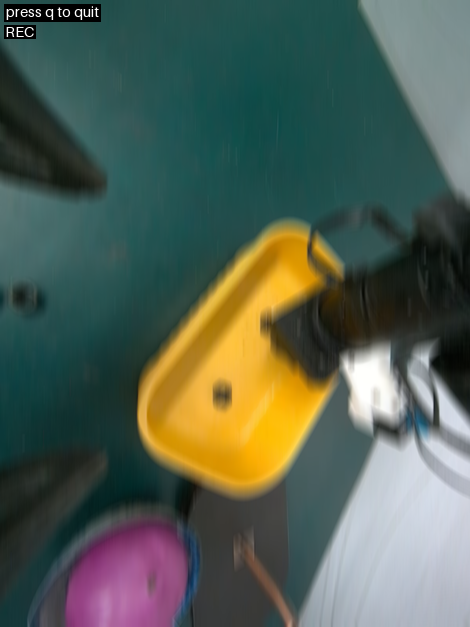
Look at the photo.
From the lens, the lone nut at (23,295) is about 21.7 cm away.
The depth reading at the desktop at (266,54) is 32.3 cm.
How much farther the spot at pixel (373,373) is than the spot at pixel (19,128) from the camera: 13.3 cm.
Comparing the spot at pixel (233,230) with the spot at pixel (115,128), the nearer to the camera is the spot at pixel (115,128).
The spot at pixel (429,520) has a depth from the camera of 34.9 cm.
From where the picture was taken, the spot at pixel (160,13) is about 26.3 cm away.
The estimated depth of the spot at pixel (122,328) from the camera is 25.5 cm.
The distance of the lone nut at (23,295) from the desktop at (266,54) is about 37.4 cm.
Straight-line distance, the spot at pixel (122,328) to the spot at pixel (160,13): 31.2 cm.
